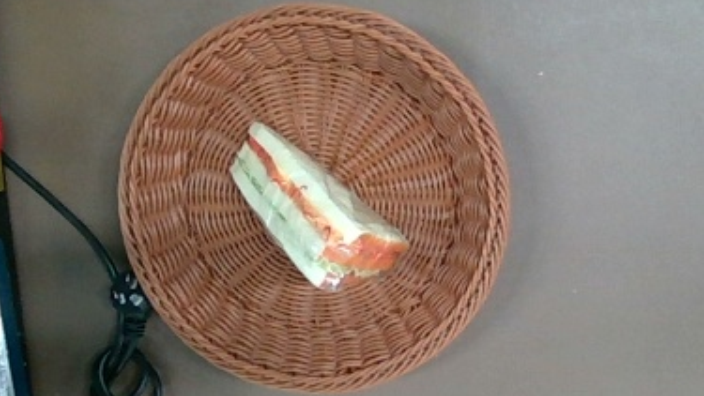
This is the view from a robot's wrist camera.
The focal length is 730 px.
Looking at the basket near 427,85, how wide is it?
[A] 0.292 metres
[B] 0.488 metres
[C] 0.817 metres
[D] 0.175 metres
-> A
